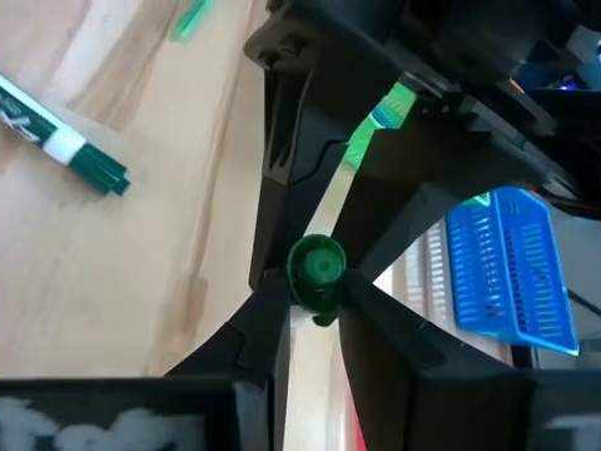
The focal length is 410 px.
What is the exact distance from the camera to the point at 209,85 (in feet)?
0.89

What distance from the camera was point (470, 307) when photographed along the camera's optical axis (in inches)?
14.16

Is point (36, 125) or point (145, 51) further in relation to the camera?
point (145, 51)

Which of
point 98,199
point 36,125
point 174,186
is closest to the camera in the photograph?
point 36,125

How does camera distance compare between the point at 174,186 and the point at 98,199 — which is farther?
the point at 174,186

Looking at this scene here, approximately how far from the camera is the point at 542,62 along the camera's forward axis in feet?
0.38

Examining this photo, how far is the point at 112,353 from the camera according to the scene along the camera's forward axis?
185mm

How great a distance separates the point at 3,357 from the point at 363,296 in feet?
0.51

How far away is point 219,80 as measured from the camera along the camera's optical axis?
0.912 ft

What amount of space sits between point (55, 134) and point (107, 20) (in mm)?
96

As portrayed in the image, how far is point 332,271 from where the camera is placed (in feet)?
0.33

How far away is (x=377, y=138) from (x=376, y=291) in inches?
3.28

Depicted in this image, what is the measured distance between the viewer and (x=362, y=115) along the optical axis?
0.11 m

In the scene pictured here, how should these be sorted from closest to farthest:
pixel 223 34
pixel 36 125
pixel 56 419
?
pixel 56 419
pixel 36 125
pixel 223 34

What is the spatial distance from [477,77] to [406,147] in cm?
3.2

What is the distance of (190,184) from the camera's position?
239 mm

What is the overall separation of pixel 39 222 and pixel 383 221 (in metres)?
0.15

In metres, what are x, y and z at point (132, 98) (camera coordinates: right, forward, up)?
(-0.097, 0.230, 0.073)

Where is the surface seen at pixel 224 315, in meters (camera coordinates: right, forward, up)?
(-0.043, 0.228, -0.050)

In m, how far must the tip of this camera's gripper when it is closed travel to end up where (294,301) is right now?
0.01

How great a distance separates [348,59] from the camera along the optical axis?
0.10 m

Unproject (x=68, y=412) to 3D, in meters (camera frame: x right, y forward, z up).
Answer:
(-0.020, 0.034, -0.016)

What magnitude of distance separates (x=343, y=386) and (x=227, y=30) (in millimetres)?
263

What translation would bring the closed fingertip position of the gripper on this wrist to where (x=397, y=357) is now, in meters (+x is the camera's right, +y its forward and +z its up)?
(0.010, -0.042, -0.004)

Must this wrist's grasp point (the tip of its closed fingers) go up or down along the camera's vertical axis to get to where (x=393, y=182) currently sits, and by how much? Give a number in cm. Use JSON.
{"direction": "up", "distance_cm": 3.2}

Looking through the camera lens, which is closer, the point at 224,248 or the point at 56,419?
the point at 56,419

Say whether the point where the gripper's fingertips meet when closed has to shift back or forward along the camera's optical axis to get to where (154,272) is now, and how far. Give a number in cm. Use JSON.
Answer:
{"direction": "forward", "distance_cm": 9.9}
